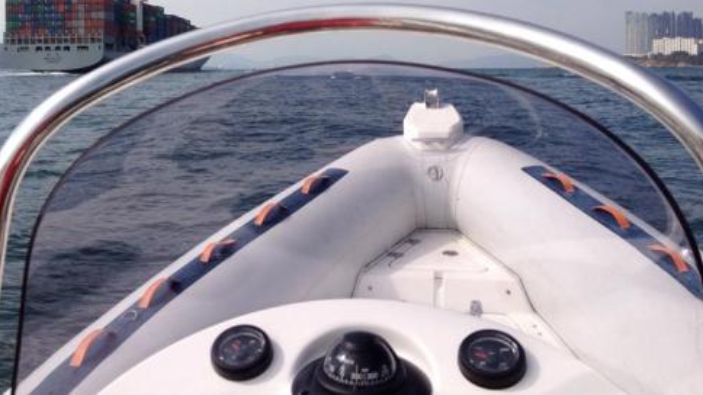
[INFO] the gauge dial @ <491, 359> width: 6 centimetres
[INFO] camera depth of the gauge dial @ <491, 359>: 97 centimetres
